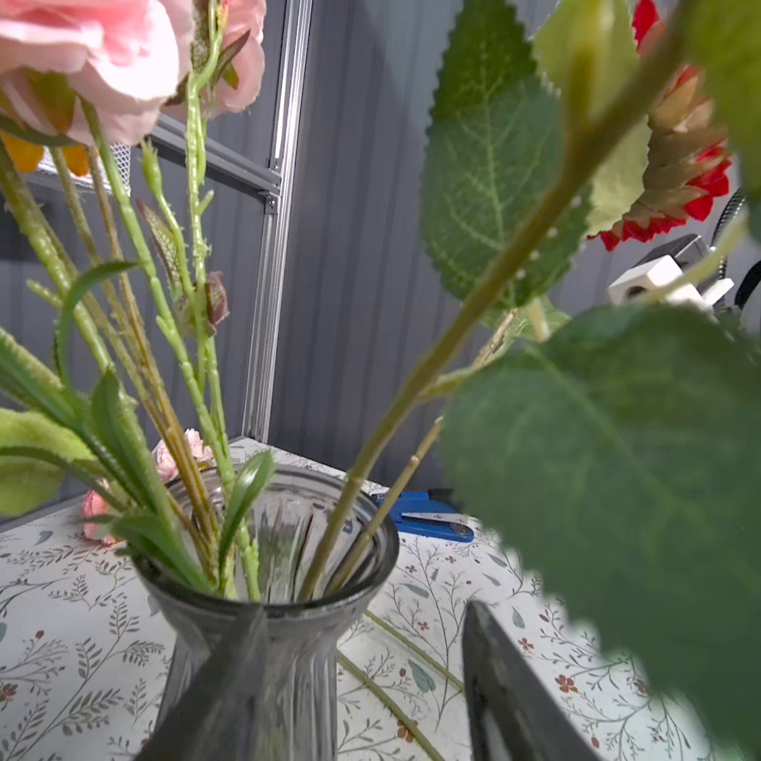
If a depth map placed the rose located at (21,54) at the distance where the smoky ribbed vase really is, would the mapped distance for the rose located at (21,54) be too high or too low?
too high

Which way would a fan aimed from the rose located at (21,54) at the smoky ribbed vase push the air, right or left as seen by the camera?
right

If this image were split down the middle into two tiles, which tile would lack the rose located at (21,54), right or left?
right

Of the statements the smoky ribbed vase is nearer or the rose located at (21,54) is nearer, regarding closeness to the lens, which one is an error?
the smoky ribbed vase is nearer

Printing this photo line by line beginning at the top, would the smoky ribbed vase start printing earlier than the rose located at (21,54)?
no

